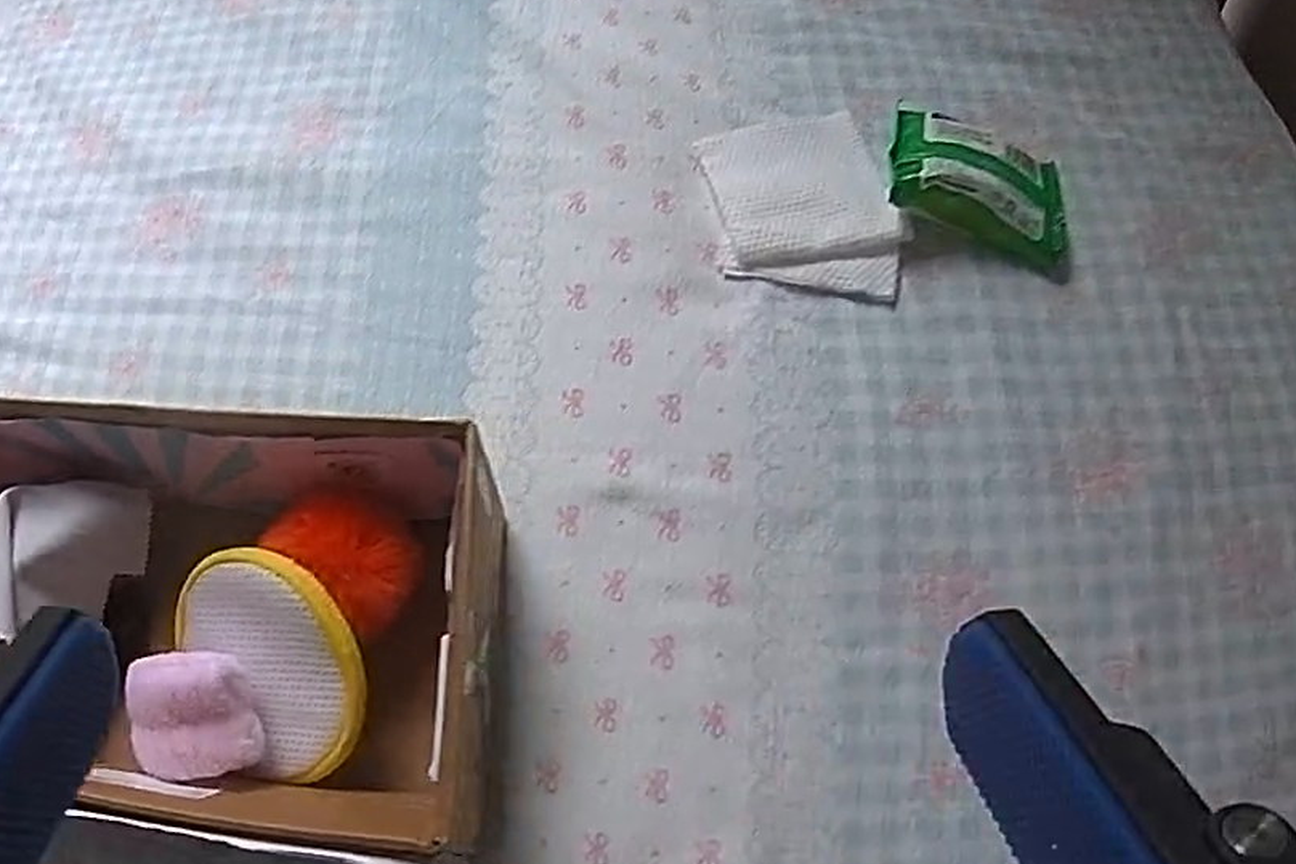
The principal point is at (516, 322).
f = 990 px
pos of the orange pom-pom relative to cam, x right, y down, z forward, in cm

-7.5, 8.3, 40.5

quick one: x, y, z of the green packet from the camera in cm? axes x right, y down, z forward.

23.4, -8.2, 47.5

